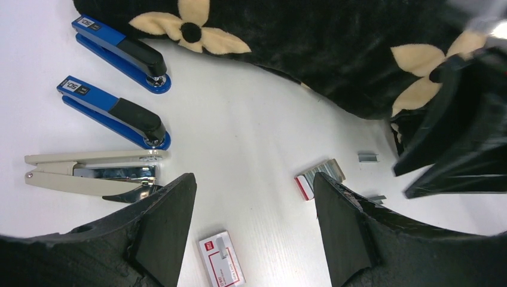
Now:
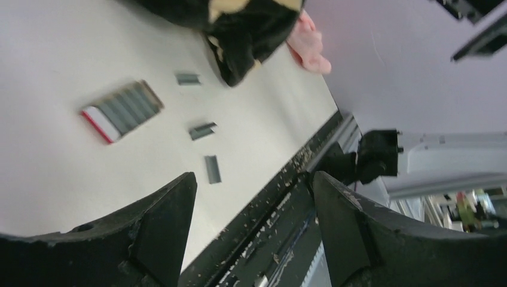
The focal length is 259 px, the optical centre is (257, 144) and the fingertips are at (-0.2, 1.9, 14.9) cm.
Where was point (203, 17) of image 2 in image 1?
[387, 113]
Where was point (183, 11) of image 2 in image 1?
[371, 110]
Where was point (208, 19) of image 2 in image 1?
[391, 114]
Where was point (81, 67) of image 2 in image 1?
[298, 150]
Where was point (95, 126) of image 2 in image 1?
[302, 188]
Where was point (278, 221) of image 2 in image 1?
out of view
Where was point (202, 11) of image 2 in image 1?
[386, 110]
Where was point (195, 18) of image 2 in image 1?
[380, 115]
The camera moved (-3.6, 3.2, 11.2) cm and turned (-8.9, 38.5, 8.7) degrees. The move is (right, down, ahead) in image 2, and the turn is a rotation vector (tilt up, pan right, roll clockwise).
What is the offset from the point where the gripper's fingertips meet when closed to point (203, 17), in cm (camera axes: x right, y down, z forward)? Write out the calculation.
Same point in image 1: (387, 113)
Lens distortion: small
Corrected for the turn = (387, 113) rotated by (8.9, -38.5, -8.7) degrees = (195, 69)
Shift in y = 69 - 17 = 52 px
Pixels from centre = 69 - 144 = -75 px
Depth = (focal length * move down - pixels from centre * move ahead) / shift = (259 * 3.2 - (-75) * 11.2) / 52 = (828.8 - (-840)) / 52 = 1668.8 / 52 = 32.1 cm
Right of the camera = (x - centre x) * depth / focal length = (203 - 257) * 32.1 / 259 = -6.7 cm
Down from the camera = (y - centre y) * depth / focal length = (17 - 144) * 32.1 / 259 = -15.7 cm
From the fingertips = (right, down, depth) - fingertips = (-6.7, -15.7, 32.1) - (-0.2, 1.9, 14.9) = (-6.5, -17.6, 17.2) cm
Between the fingers? no
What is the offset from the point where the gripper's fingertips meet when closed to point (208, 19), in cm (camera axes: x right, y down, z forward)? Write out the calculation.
Same point in image 1: (391, 114)
Lens distortion: small
Corrected for the turn = (391, 114) rotated by (8.9, -38.5, -8.7) degrees = (199, 70)
Shift in y = 70 - 19 = 51 px
Pixels from centre = 70 - 144 = -74 px
Depth = (focal length * move down - pixels from centre * move ahead) / shift = (259 * 3.2 - (-74) * 11.2) / 51 = (828.8 - (-828.8)) / 51 = 1657.6 / 51 = 32.5 cm
Right of the camera = (x - centre x) * depth / focal length = (208 - 257) * 32.5 / 259 = -6.1 cm
Down from the camera = (y - centre y) * depth / focal length = (19 - 144) * 32.5 / 259 = -15.7 cm
From the fingertips = (right, down, depth) - fingertips = (-6.1, -15.7, 32.5) - (-0.2, 1.9, 14.9) = (-5.9, -17.6, 17.6) cm
Between the fingers? no
